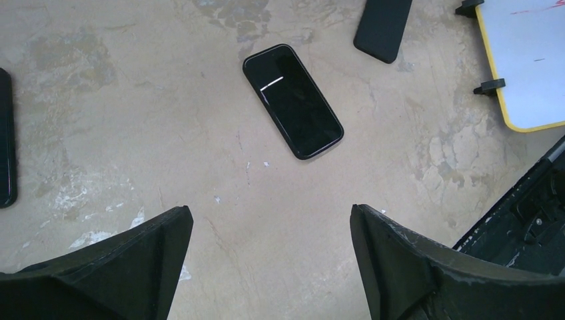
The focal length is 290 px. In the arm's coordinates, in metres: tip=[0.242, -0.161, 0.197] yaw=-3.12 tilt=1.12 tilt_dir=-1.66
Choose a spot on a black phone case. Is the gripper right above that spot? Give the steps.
Black phone case: at (377, 40)
Where the gripper would land: (241, 228)
Error right in the picture ≈ 0.188 m
Error up in the picture ≈ 0.279 m
Picture right, in the arm's axes = (cos(yaw), sin(yaw)) = (cos(-3.12), sin(-3.12)) = (-1.000, -0.022)
Picture up, in the arm's axes = (-sin(yaw), cos(yaw)) = (0.022, -1.000)
Move = error right · picture right + error up · picture up = 0.188 · (-1.000, -0.022) + 0.279 · (0.022, -1.000) = (-0.182, -0.283) m
Goal = tip + move = (0.242, -0.161) + (-0.182, -0.283) = (0.060, -0.444) m
Distance to move = √((-0.182)² + (-0.283)²) = 0.336 m
Lined up (within 0.02 m)? 0.336 ≥ 0.02, so no
